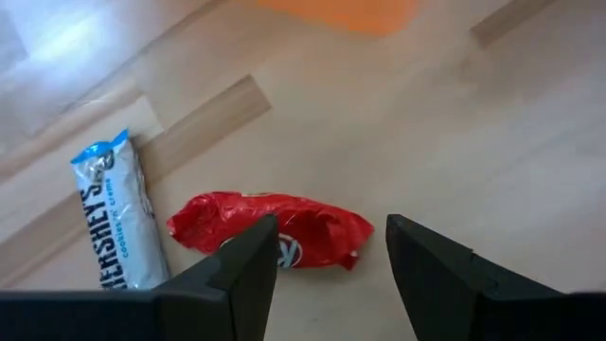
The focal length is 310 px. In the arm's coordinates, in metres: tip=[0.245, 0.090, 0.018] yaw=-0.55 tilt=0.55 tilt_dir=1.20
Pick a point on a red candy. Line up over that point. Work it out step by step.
Red candy: pixel (317, 229)
Going straight down, the gripper lands at: (334, 227)
Gap right in the image ~ -0.008 m
Gap up in the image ~ -0.001 m
Image right, in the arm's axes = (cos(yaw), sin(yaw)) = (cos(-0.55), sin(-0.55)) = (0.853, -0.523)
Image up, in the arm's axes = (-sin(yaw), cos(yaw)) = (0.523, 0.853)
Move = gap right * image right + gap up * image up = -0.008 * (0.853, -0.523) + (-0.001) * (0.523, 0.853) = (-0.007, 0.003) m
Target = tip + move = (0.245, 0.090) + (-0.007, 0.003) = (0.238, 0.093) m
Length of the move = sqrt((-0.007)**2 + 0.003**2) = 0.008 m
Lined up to begin with (within 0.02 m)? 0.008 < 0.02, so yes
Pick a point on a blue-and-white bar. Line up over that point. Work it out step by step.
Blue-and-white bar: pixel (115, 223)
Going straight down, the gripper lands at: (334, 227)
Gap right in the image ~ -0.100 m
Gap up in the image ~ 0.002 m
Image right, in the arm's axes = (cos(yaw), sin(yaw)) = (cos(-0.55), sin(-0.55)) = (0.853, -0.523)
Image up, in the arm's axes = (-sin(yaw), cos(yaw)) = (0.523, 0.853)
Move = gap right * image right + gap up * image up = -0.100 * (0.853, -0.523) + 0.002 * (0.523, 0.853) = (-0.084, 0.054) m
Target = tip + move = (0.245, 0.090) + (-0.084, 0.054) = (0.161, 0.144) m
Length of the move = sqrt((-0.084)**2 + 0.054**2) = 0.100 m
Lined up to begin with (within 0.02 m)? 0.100 >= 0.02, so no
